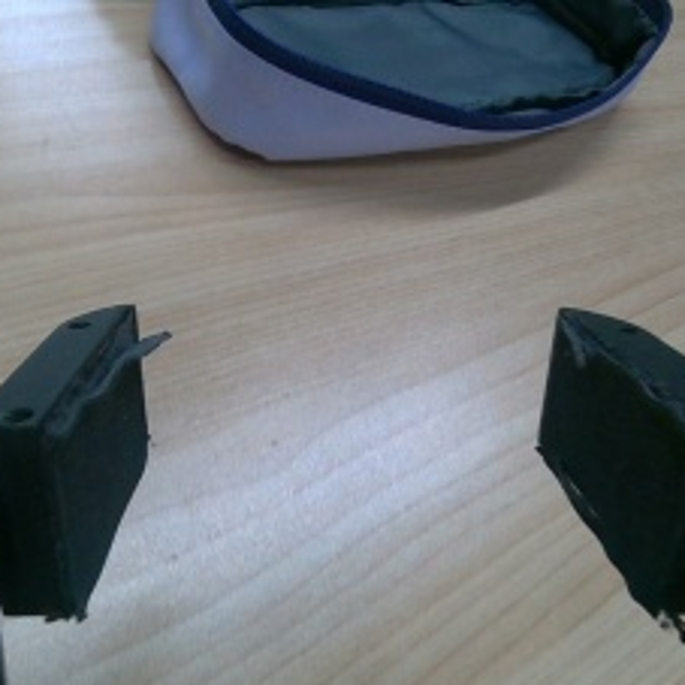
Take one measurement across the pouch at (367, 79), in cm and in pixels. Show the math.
True size ≈ 18.0 cm
Edge pixels: (176, 79), (635, 79)
Apparent size = 635 − 176 = 459 px
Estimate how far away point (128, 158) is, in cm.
22.4
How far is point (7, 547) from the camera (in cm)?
7.3
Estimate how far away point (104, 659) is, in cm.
13.8
